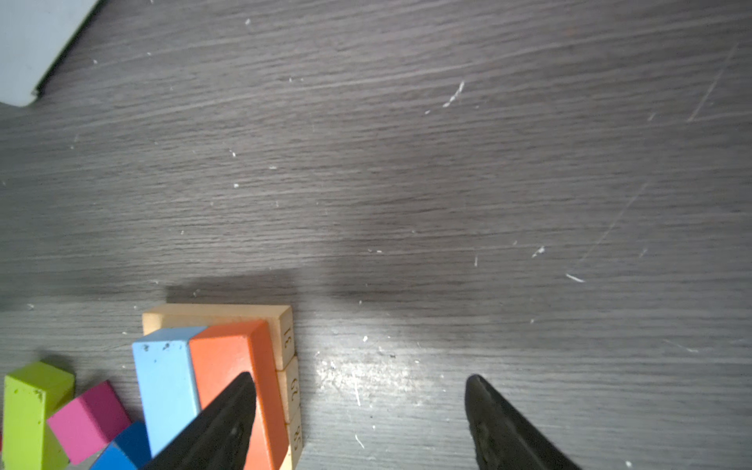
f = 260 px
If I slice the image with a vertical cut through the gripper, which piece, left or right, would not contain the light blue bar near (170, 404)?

Right.

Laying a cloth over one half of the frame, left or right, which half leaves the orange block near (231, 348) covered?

Left.

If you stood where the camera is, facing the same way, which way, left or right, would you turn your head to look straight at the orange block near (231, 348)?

Left.

